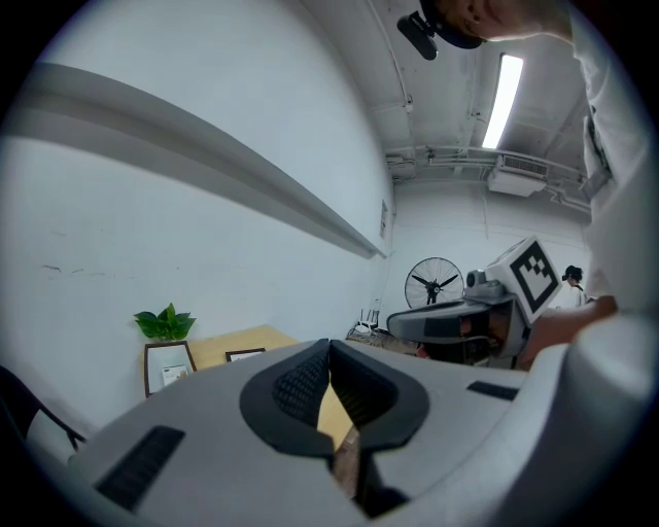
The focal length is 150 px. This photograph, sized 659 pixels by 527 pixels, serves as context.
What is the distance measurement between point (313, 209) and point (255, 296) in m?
0.669

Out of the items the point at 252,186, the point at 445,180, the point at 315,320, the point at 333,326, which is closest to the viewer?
the point at 252,186

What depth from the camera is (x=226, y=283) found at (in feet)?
1.995

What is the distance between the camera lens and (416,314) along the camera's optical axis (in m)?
0.148

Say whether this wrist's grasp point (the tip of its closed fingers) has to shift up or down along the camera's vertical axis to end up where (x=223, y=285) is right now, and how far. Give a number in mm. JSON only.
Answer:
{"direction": "down", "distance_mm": 43}

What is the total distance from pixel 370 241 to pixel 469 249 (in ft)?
6.708

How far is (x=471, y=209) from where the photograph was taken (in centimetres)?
226.3

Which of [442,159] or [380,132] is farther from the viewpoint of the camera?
[442,159]

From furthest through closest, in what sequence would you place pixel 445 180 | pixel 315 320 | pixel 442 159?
pixel 445 180 > pixel 442 159 > pixel 315 320

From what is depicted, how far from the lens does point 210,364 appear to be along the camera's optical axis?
1.279 feet

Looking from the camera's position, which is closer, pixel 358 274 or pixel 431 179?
pixel 358 274

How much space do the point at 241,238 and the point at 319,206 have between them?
522 millimetres

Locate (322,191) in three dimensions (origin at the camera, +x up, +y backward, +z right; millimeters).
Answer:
(427, -873, -43)

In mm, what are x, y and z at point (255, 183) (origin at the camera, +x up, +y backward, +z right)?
(392, -669, -362)

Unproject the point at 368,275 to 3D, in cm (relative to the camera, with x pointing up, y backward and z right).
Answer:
(-18.3, -238.3, 59.6)

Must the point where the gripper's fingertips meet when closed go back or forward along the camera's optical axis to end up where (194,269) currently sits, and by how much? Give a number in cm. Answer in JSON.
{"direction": "forward", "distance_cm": 37.5}

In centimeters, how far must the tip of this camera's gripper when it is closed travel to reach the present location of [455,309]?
12.1

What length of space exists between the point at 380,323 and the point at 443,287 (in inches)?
53.47

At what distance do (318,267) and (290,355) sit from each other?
3.732ft

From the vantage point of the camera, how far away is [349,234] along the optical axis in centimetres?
158.8

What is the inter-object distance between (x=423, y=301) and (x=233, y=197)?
2247 mm

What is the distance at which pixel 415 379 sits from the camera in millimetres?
56

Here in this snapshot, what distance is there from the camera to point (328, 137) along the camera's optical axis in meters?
0.871

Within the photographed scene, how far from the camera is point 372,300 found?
8.980ft

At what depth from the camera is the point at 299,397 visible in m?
0.069

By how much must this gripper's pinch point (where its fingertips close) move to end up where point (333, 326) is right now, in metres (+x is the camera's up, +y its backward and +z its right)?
(-0.606, -1.441, 0.024)
